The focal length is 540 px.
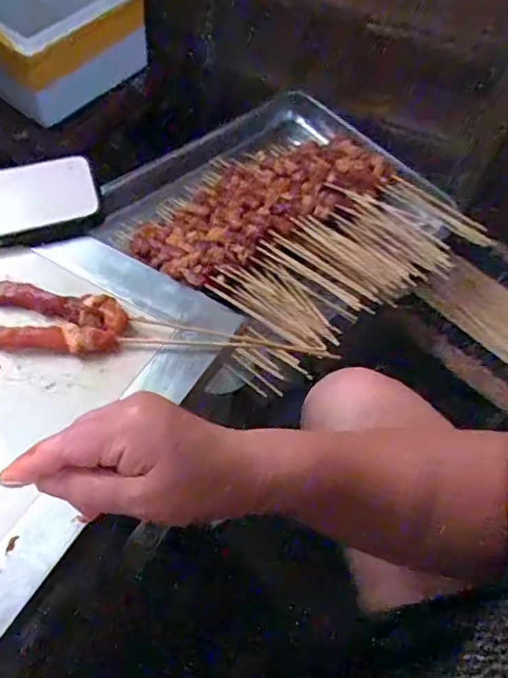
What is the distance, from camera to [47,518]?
309mm

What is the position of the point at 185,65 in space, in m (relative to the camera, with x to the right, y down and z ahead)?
(-0.102, -0.387, 0.823)

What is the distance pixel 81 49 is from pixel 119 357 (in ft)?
2.230

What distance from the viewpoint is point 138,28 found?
2.635 feet

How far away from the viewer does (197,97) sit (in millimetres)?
874

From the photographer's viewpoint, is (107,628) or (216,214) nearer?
(107,628)

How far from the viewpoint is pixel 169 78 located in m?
0.866

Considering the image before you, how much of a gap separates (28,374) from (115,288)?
0.097 metres

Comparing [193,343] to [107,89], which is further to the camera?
[107,89]

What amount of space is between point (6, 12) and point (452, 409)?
1.121 metres

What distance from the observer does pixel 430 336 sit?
2.410 ft

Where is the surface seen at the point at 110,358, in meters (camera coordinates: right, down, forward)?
(-0.104, 0.014, 0.382)

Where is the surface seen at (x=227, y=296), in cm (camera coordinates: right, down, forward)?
(-3.1, -4.7, 62.0)

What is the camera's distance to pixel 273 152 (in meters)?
0.780

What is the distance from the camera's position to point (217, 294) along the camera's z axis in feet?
2.044

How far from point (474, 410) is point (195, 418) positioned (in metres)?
0.498

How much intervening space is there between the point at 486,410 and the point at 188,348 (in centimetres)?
46.3

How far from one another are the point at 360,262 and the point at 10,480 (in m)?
0.500

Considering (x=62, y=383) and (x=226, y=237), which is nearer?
(x=62, y=383)

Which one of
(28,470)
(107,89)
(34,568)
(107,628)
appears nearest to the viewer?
(28,470)

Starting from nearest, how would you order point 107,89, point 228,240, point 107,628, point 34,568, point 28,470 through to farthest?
point 28,470
point 34,568
point 107,628
point 228,240
point 107,89

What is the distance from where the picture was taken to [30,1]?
1081 mm

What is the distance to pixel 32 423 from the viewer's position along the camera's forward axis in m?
0.353
